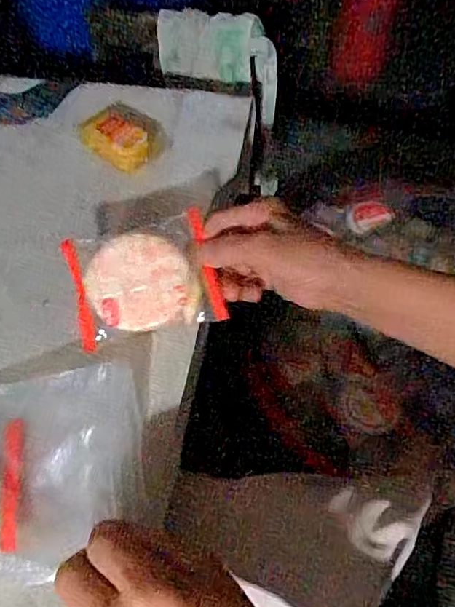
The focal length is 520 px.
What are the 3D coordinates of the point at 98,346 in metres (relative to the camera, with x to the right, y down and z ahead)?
(-0.098, 0.033, 0.395)

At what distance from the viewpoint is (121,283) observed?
0.394 meters

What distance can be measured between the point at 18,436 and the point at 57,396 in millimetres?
36

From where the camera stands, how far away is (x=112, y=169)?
513 mm

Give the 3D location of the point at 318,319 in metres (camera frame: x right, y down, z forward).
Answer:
(0.076, 0.014, 0.440)

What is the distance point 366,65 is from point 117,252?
0.364 meters

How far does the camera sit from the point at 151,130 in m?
0.537

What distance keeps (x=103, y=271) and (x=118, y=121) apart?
208 millimetres

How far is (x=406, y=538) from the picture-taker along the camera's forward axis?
0.373 metres

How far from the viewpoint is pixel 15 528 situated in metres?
0.317

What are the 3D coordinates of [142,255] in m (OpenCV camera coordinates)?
(-0.064, -0.036, 0.398)

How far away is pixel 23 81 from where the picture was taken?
61.8 centimetres

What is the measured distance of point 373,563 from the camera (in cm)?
36.8

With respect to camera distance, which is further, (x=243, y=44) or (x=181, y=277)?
(x=243, y=44)

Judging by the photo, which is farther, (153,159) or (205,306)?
(153,159)

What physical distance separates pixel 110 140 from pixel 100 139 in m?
0.012

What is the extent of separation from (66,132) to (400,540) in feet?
1.612

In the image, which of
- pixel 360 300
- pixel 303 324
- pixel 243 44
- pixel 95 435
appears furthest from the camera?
pixel 243 44

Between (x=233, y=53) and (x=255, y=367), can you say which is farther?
(x=233, y=53)

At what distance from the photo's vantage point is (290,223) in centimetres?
37.7

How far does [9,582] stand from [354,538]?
240 millimetres

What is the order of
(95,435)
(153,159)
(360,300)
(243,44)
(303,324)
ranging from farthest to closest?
1. (243,44)
2. (153,159)
3. (303,324)
4. (360,300)
5. (95,435)

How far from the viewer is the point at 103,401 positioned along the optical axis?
0.358m
